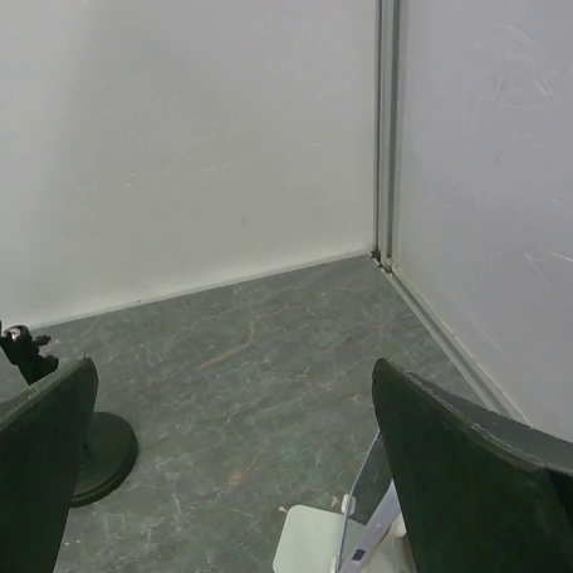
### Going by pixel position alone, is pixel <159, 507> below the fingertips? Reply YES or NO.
YES

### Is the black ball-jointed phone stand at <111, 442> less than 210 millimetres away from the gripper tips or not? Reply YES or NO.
NO

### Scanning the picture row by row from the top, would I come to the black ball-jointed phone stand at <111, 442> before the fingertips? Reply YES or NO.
NO

